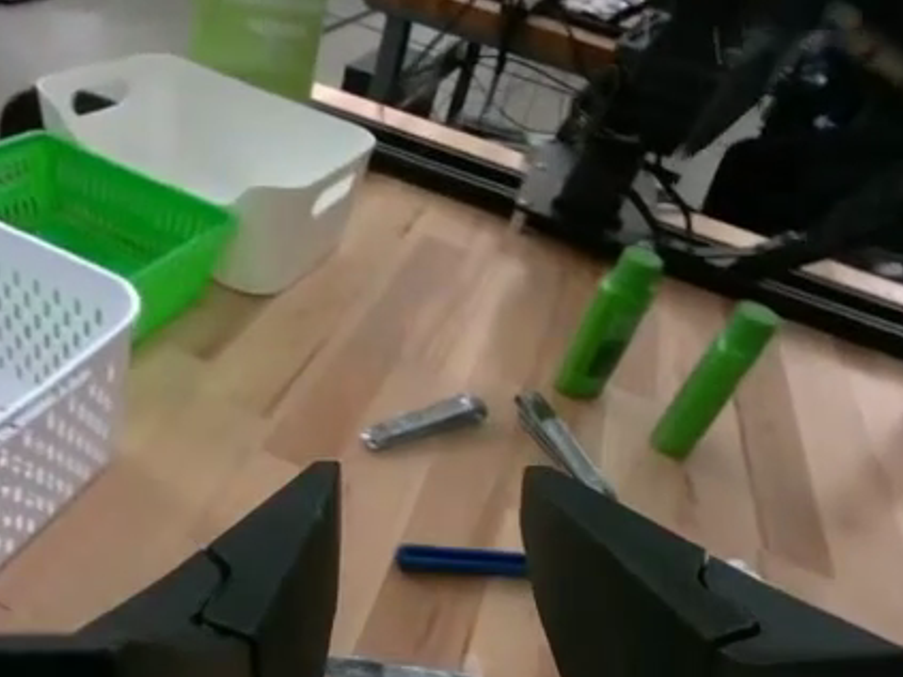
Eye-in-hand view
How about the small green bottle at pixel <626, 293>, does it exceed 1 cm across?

yep

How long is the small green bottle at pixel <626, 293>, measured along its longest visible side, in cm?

10.0 cm

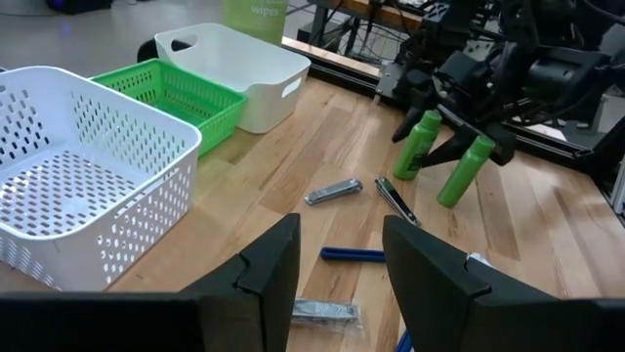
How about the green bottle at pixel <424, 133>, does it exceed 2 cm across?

yep

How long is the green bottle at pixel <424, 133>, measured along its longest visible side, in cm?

10.0 cm

